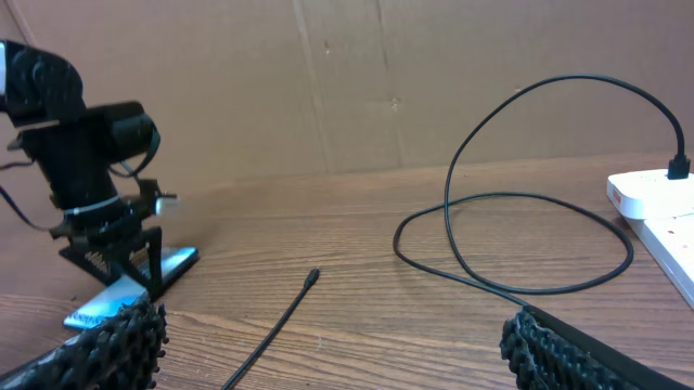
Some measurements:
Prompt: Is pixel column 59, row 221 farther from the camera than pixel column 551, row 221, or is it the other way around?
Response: It would be pixel column 59, row 221.

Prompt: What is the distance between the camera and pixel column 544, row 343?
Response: Around 0.081 metres.

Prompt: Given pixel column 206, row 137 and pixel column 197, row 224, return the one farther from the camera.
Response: Pixel column 206, row 137, it's more distant.

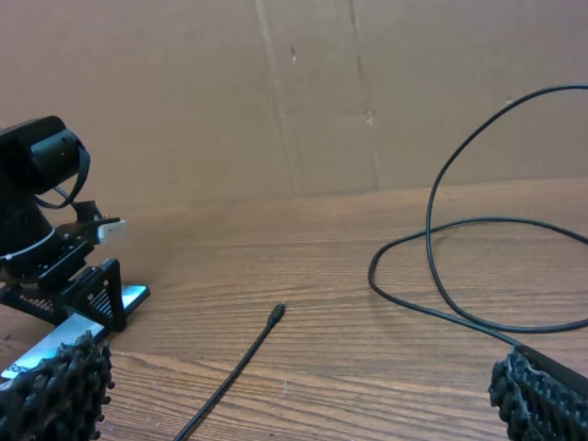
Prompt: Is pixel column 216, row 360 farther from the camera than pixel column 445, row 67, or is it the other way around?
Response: It would be pixel column 445, row 67.

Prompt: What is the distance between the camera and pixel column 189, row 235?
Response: Around 0.652 metres.

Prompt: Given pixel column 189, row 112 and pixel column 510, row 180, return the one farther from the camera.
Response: Pixel column 189, row 112, it's more distant.

